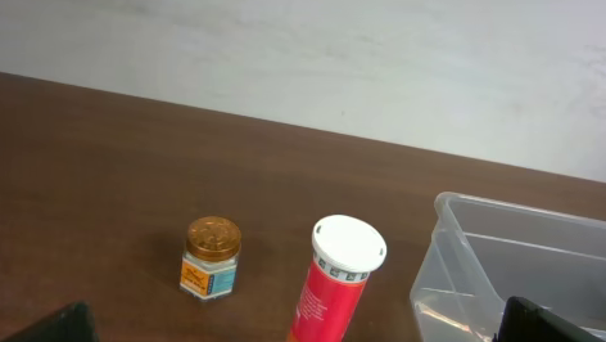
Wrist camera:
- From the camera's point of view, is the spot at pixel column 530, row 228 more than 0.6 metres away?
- No.
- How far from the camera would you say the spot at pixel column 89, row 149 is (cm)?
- 45.5 centimetres.
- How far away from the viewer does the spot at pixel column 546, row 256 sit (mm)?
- 354 millimetres.
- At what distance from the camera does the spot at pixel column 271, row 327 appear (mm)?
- 308 millimetres.
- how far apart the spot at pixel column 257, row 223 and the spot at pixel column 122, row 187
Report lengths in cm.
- 13.9 centimetres.
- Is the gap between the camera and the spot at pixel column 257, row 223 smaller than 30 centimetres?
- No.
